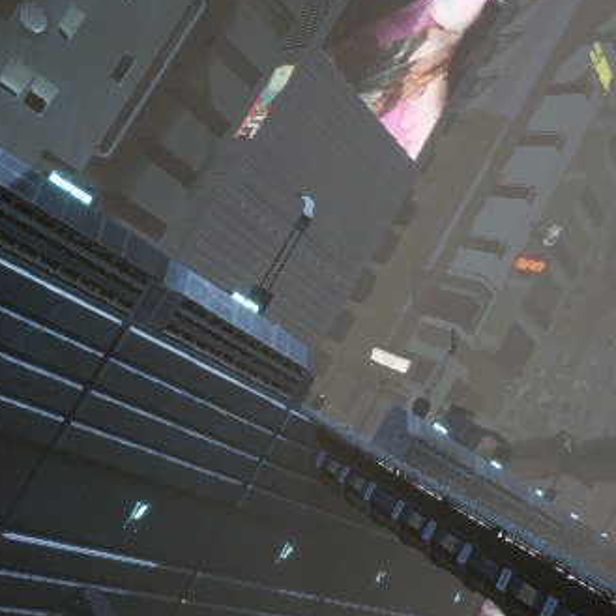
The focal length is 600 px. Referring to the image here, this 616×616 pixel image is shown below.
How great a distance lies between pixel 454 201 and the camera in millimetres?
61562

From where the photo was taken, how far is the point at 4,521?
1608 centimetres

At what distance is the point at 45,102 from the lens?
26.7 m

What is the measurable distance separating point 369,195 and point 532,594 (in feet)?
81.2

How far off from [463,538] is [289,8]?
27.8m

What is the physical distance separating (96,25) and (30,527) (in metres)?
19.8

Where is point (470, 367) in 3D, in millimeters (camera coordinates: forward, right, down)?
(55118, 15666, 5793)

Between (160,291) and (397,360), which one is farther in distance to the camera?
(397,360)

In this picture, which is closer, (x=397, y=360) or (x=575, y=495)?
(x=397, y=360)

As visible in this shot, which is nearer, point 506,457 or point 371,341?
point 506,457

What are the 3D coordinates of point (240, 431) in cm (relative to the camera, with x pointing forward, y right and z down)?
(1904, -200, 396)

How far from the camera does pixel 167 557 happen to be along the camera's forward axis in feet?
61.4

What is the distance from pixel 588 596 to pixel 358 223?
24865mm

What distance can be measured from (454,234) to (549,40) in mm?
24078

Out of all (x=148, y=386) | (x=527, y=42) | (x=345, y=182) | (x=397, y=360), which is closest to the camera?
(x=148, y=386)

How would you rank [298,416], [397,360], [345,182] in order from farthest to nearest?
[397,360], [345,182], [298,416]

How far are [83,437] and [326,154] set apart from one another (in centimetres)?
2038

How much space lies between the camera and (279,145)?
100 feet

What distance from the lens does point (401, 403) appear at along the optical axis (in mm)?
53158

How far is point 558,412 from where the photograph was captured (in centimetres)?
6300

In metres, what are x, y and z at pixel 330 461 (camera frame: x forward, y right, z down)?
(19.89, 0.83, 5.23)

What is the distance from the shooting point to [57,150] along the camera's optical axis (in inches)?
1064

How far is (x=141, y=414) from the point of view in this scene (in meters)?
17.2
